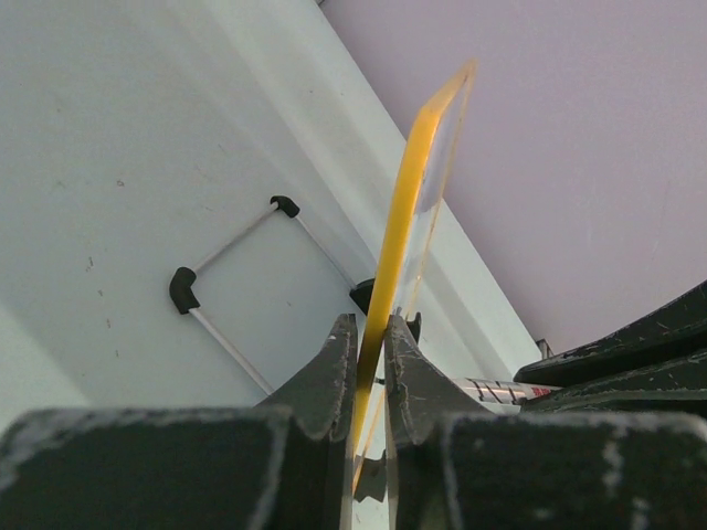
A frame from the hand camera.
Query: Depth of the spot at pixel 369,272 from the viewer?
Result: 44.7 centimetres.
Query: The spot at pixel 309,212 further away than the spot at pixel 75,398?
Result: Yes.
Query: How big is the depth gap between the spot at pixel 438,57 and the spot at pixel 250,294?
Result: 45.9 centimetres.
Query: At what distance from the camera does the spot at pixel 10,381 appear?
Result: 18.1 centimetres.
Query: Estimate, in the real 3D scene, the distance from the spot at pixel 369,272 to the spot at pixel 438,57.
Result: 48.4 centimetres.
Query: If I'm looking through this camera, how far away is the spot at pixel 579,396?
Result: 18.7 centimetres.
